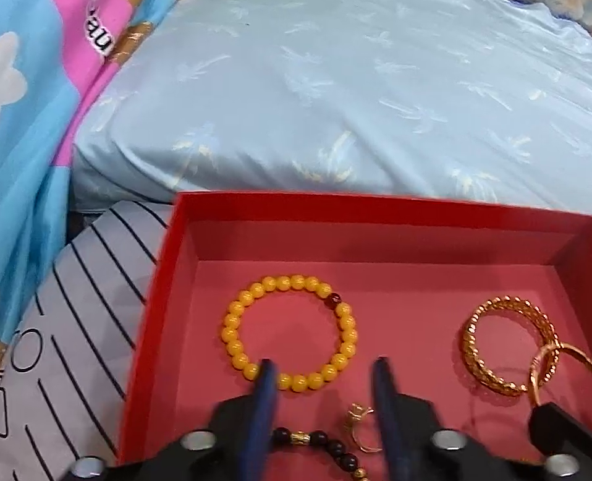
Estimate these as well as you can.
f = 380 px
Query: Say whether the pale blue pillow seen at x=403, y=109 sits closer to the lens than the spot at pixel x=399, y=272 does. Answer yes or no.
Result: No.
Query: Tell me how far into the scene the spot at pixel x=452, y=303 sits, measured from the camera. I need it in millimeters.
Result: Looks like 190 millimeters.
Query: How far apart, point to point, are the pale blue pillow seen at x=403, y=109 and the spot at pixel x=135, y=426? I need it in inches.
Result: It comes to 9.9 inches.
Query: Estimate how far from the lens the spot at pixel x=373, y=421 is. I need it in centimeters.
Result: Estimated at 15.0 centimeters.
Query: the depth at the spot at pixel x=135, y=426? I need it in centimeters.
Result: It's about 10.8 centimeters away.
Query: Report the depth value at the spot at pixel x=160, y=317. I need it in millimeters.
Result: The depth is 144 millimeters.
